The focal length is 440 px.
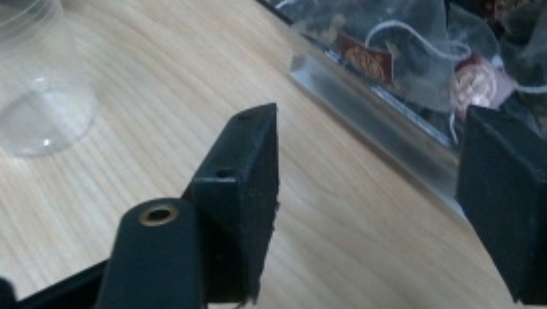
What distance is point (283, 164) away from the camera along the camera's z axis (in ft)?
0.690

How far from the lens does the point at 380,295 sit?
0.563ft

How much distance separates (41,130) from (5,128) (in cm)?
1.3

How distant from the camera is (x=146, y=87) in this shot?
24.4 cm

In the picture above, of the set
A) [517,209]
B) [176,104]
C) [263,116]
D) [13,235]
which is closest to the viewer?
[517,209]

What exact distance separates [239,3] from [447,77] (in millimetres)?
187

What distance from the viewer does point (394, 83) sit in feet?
0.455

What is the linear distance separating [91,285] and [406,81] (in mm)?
107

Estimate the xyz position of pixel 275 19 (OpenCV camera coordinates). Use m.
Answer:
(0.001, -0.051, 0.162)

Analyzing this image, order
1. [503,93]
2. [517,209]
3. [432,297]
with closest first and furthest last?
[517,209] < [503,93] < [432,297]

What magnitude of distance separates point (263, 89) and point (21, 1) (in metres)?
0.115

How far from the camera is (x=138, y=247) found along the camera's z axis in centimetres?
6.5

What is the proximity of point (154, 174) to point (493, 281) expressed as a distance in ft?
0.505

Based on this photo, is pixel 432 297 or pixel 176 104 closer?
pixel 432 297

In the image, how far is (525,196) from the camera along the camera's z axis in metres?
0.071

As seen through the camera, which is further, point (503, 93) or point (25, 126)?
point (25, 126)

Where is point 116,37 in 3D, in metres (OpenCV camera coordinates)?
(-0.093, -0.070, 0.270)

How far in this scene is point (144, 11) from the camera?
11.21 inches

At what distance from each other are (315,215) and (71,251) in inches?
3.95

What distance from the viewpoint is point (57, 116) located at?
20.9cm

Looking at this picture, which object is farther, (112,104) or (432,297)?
(112,104)

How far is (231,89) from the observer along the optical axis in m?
0.241

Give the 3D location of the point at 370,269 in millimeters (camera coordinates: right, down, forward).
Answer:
(40, 46, 178)
